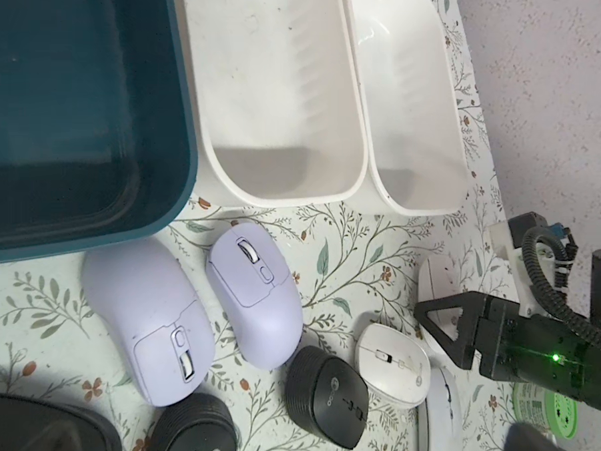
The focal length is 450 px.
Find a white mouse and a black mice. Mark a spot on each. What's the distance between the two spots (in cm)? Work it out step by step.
White mouse: at (392, 361), depth ≈ 42.9 cm
Black mice: at (325, 389), depth ≈ 35.7 cm
Gap in the image plane ≈ 6.9 cm
Depth gap = 42.9 - 35.7 = 7.2 cm
Distance = √(gap in the image plane² + depth gap²) = √(6.9² + 7.2²) = 10.0 cm
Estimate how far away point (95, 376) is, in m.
0.281
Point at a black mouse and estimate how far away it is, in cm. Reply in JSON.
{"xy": [192, 447], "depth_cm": 28.1}
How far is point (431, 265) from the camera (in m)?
0.531
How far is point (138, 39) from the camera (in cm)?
31.4
